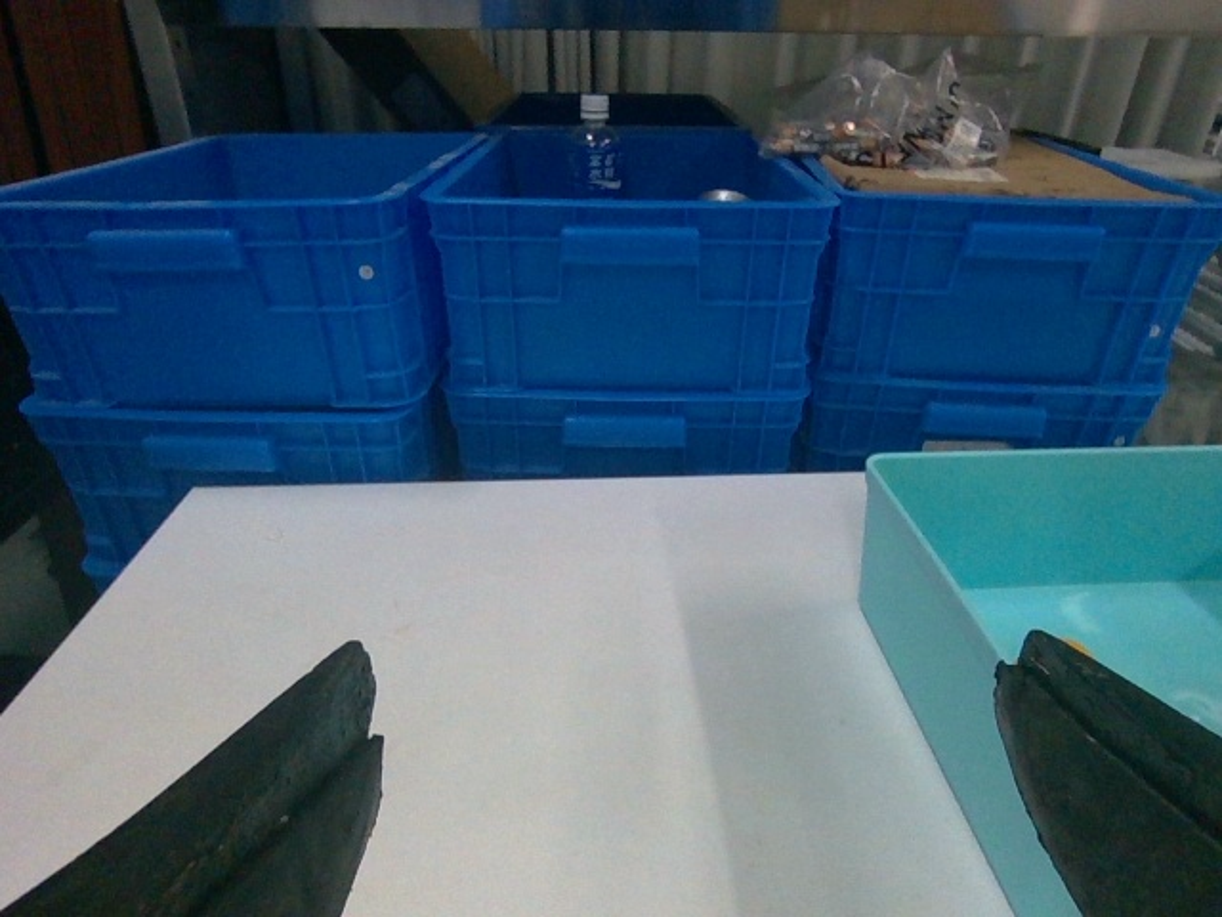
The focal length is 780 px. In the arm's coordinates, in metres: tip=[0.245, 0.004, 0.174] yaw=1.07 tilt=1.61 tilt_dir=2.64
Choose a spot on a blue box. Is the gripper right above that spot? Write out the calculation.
Blue box: at (919, 574)
Going straight down, the gripper lands: below the image
Error right in the image ≈ 0.137 m
Error up in the image ≈ 0.243 m
Image right, in the arm's axes = (cos(yaw), sin(yaw)) = (cos(1.07), sin(1.07)) = (0.480, 0.877)
Image up, in the arm's axes = (-sin(yaw), cos(yaw)) = (-0.877, 0.480)
Move = error right × image right + error up × image up = 0.137 × (0.480, 0.877) + 0.243 × (-0.877, 0.480) = (-0.147, 0.237) m
New position = tip + move = (0.245, 0.004) + (-0.147, 0.237) = (0.098, 0.241) m
Distance to move = √((-0.147)² + 0.237²) = 0.279 m
Lined up (within 0.02 m)? 0.279 ≥ 0.02, so no
